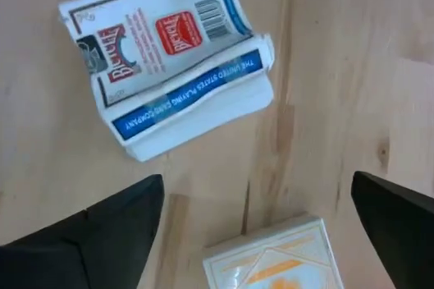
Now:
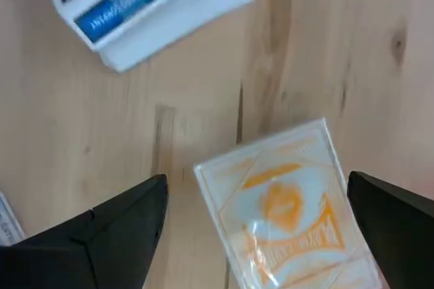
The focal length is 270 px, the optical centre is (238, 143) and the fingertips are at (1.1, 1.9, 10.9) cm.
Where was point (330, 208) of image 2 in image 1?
out of view
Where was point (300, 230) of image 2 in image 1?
out of view
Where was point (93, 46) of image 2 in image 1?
[123, 142]
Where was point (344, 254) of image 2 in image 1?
out of view
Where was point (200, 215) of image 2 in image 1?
out of view
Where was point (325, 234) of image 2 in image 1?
out of view
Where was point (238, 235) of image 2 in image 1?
out of view
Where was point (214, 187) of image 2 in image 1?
[221, 281]
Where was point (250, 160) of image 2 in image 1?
[255, 256]
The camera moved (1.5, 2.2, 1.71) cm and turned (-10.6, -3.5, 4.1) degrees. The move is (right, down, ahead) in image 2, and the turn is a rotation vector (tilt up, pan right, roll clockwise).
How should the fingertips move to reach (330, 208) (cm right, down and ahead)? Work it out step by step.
Same point in image 1: out of view, so can't triangulate
Depth ≈ 13.0 cm
Right of the camera = (x − centre x) × depth / focal length = (330 − 238) × 13.0 / 270 = 4.4 cm
Down from the camera = (y − centre y) × depth / focal length = (208 − 143) × 13.0 / 270 = 3.1 cm
Offset = (right, down, depth) − fingertips = (4.4, 3.1, 13.0) − (1.1, 1.9, 10.9) = (3.3, 1.2, 2.1) cm
Between the fingers? no
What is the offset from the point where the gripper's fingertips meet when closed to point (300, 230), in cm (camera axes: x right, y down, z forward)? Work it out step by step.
Same point in image 1: out of view, so can't triangulate
Depth ≈ 12.9 cm
Right of the camera = (x − centre x) × depth / focal length = (300 − 238) × 12.9 / 270 = 3.0 cm
Down from the camera = (y − centre y) × depth / focal length = (230 − 143) × 12.9 / 270 = 4.2 cm
Offset = (right, down, depth) − fingertips = (3.0, 4.2, 12.9) − (1.1, 1.9, 10.9) = (1.9, 2.3, 2.0) cm
Between the fingers? no
